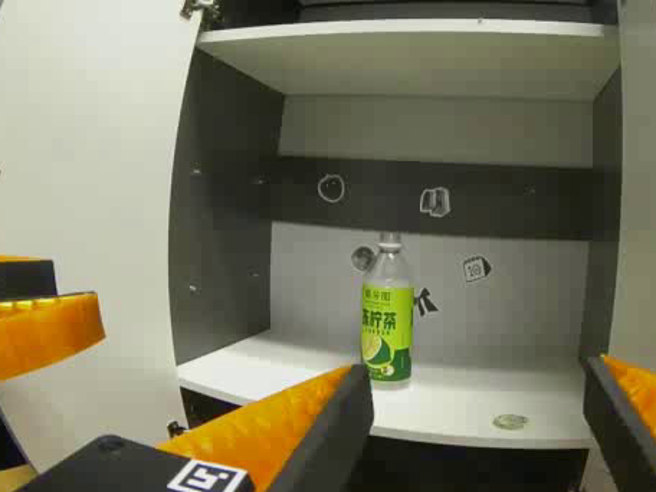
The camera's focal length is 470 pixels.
the small round coaster seen at (509, 422) vs the bottle seen at (387, 322), which is further away bottle
What's farther from the viewpoint: pixel (612, 265) or pixel (331, 219)? pixel (331, 219)
What's the depth of pixel (462, 379) in this frame (cm)? No need to be exact. 55
If I'm looking through this camera, how far away is pixel (278, 229) (cm)? No need to be exact. 71
Need depth of pixel (243, 442) from the camera. [cm] No need to be exact. 11
Find the distance between the small round coaster seen at (509, 422) and the bottle seen at (387, 322). [cm] No need to be exact. 18
